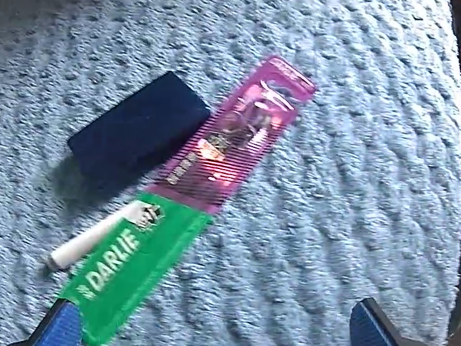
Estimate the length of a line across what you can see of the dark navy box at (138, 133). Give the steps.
Actual size ≈ 9.4 cm
Opposite edges: (80, 175), (196, 93)
Size in the image = √((196 − 80)² + (175 − 93)²) = 142 px
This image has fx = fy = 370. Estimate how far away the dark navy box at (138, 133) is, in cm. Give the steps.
Depth = focal length × actual size / size in the image = 370 × 9.4 / 142 = 24.5 cm
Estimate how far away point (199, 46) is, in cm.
28.4
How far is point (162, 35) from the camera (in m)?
0.292
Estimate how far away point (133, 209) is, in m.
0.227
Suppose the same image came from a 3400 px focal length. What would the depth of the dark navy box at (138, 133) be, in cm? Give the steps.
Depth = focal length × actual size / size in the image = 3400 × 9.4 / 142 = 225.1 cm
